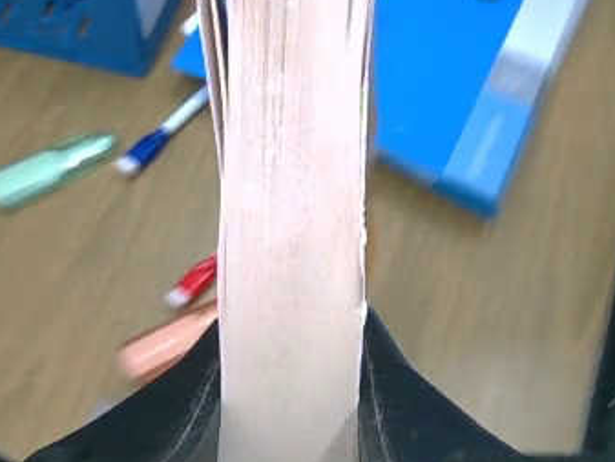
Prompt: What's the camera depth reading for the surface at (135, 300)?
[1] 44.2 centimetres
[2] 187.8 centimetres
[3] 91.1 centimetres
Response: 1

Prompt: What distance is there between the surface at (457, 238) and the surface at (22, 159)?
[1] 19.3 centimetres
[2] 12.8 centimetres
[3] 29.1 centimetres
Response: 3

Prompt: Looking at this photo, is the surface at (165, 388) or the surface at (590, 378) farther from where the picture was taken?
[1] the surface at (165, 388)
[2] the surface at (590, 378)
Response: 2

